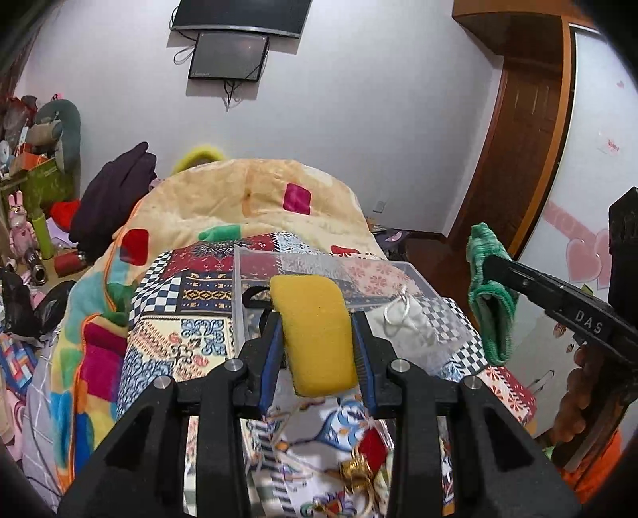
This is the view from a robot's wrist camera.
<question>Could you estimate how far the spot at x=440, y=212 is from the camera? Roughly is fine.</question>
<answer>209 centimeters</answer>
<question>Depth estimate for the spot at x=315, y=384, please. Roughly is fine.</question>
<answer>10 centimeters</answer>
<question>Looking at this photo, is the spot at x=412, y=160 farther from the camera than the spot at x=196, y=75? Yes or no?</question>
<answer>yes</answer>
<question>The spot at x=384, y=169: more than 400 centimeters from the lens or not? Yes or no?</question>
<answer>no</answer>
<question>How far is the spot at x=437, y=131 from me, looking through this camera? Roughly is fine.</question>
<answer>158 centimeters</answer>
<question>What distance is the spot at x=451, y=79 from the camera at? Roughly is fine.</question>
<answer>132 centimeters</answer>
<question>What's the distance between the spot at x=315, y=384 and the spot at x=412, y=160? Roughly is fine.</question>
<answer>191 centimeters</answer>
